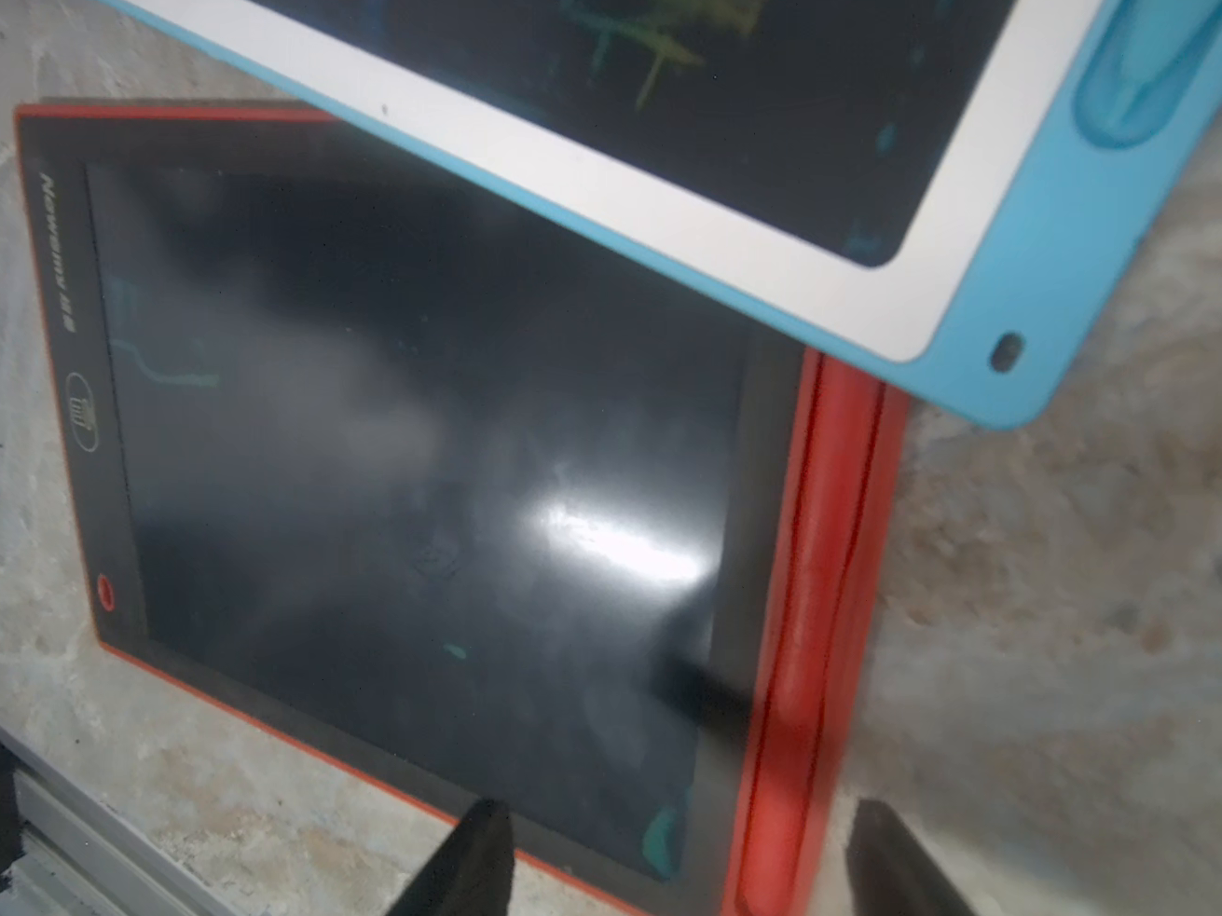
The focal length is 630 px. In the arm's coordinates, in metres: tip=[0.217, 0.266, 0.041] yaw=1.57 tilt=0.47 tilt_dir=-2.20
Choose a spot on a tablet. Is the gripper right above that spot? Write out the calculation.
Tablet: pixel (480, 507)
Going straight down, the gripper lands at: (743, 749)
Gap right in the picture ≈ -0.053 m
Gap up in the picture ≈ 0.038 m
Picture right, in the arm's axes = (cos(yaw), sin(yaw)) = (cos(1.57), sin(1.57)) = (0.001, 1.000)
Picture up, in the arm's axes = (-sin(yaw), cos(yaw)) = (-1.000, 0.001)
Move = gap right × picture right + gap up × picture up = -0.053 × (0.001, 1.000) + 0.038 × (-1.000, 0.001) = (-0.038, -0.053) m
Target = tip + move = (0.217, 0.266) + (-0.038, -0.053) = (0.179, 0.213) m
Distance to move = √((-0.038)² + (-0.053)²) = 0.065 m
Lined up (within 0.02 m)? 0.065 ≥ 0.02, so no
